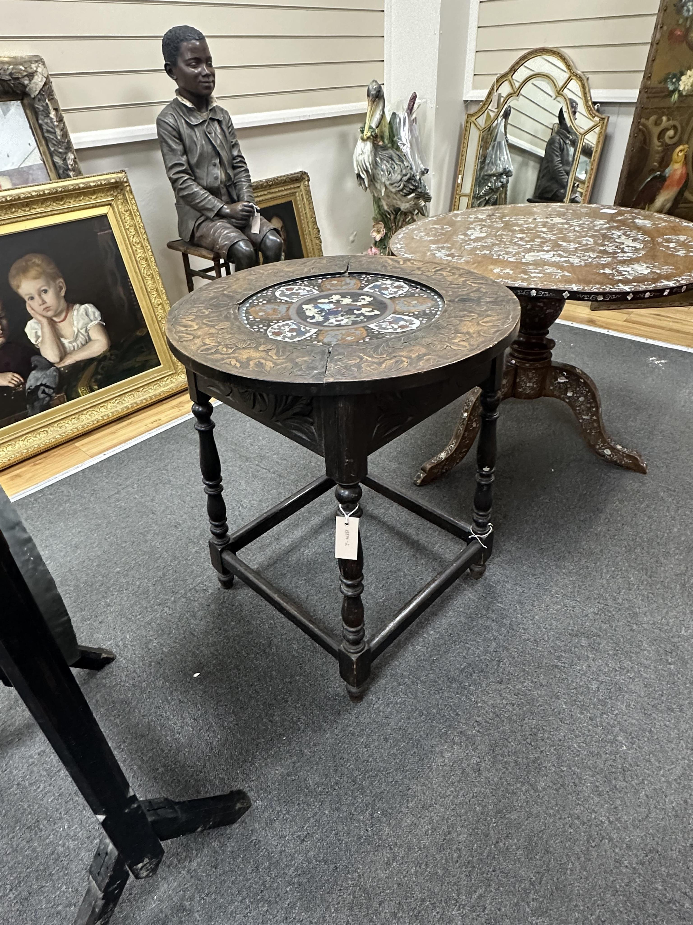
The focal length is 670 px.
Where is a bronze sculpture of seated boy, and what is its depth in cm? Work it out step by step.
Pixel: (208, 159)
Edges: (169, 30), (241, 268)
Size in pixels = √((241 - 169)² + (268 - 30)²) = 249 px
True size ≈ 86.0 cm
Distance from the camera = focal length · true size / size in pixels = 670 · 86.0 / 249 = 231.4 cm
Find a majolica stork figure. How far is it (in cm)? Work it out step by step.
Pixel: (387, 173)
Edges: (369, 84), (387, 251)
Size in pixels = √((387 - 369)² + (251 - 84)²) = 168 px
True size ≈ 74.2 cm
Distance from the camera = focal length · true size / size in pixels = 670 · 74.2 / 168 = 295.9 cm
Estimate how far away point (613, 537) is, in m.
1.744
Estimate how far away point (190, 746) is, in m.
1.342
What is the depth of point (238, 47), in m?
2.619
